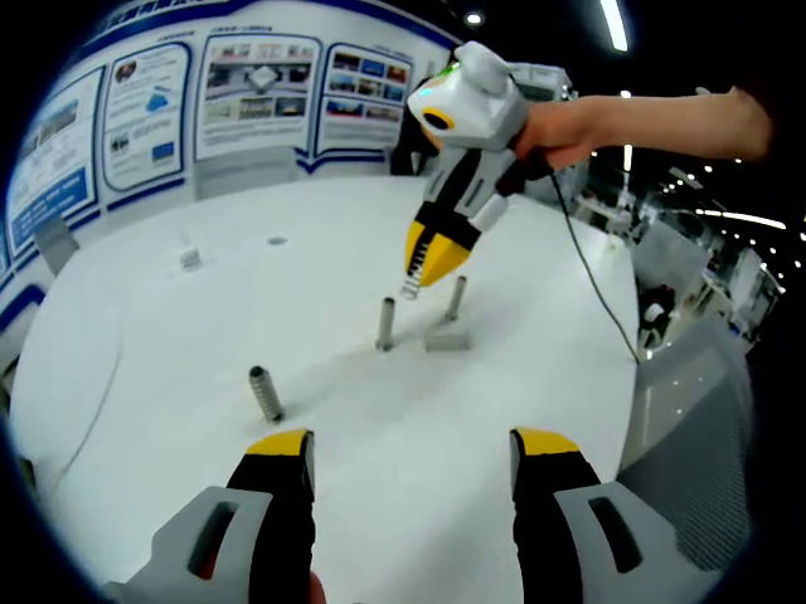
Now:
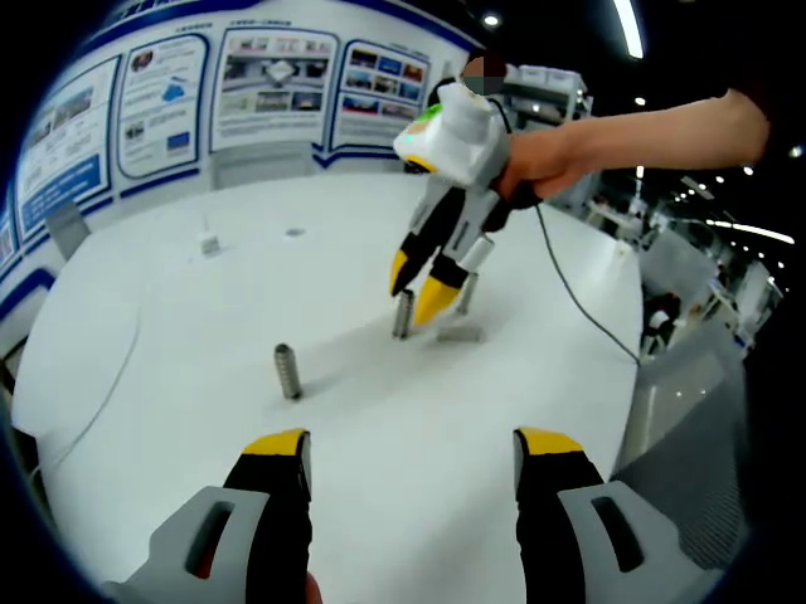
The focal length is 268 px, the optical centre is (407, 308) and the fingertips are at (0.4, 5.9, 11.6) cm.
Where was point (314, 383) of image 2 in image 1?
[295, 403]
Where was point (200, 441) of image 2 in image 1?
[183, 465]
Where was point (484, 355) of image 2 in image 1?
[475, 363]
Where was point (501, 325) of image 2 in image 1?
[492, 329]
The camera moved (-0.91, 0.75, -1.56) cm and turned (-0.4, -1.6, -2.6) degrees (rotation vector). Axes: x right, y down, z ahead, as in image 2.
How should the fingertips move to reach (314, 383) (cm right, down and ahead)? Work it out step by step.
Match in image 1: (295, 403)
Lens distortion: too large to triangulate
Estimated depth ≈ 22.2 cm
Right of the camera ≈ -8.3 cm
Down from the camera ≈ 6.7 cm
Offset = (right, down, depth) - fingertips = (-8.3, 6.7, 22.2) - (0.4, 5.9, 11.6) = (-8.7, 0.8, 10.6) cm
Between the fingers? no
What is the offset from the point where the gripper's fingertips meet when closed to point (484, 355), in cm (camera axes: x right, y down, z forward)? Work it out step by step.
Match in image 1: (475, 363)
Lens distortion: small
With the camera's turn undone = (475, 363) rotated by (0.4, 1.6, 2.6) degrees = (480, 365)
Disparity in y = 365 - 355 = 10 px
Pixels from centre = 365 - 308 = 57 px
Depth = (focal length × move down - pixels from centre × move ahead) / disparity = (268 × 0.75 - 57 × (-1.56)) / 10 = (201 - (-88.92)) / 10 = 289.92 / 10 = 29.0 cm
Right of the camera ≈ 8.7 cm
Down from the camera ≈ 5.4 cm
Offset = (right, down, depth) - fingertips = (8.7, 5.4, 29.0) - (0.4, 5.9, 11.6) = (8.3, -0.5, 17.4) cm
Between the fingers? no
